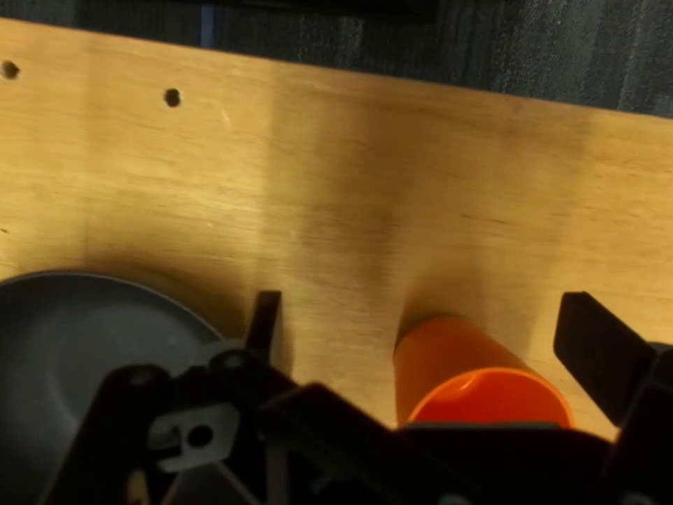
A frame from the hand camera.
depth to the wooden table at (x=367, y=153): 280mm
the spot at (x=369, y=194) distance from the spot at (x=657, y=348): 178mm
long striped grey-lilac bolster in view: N
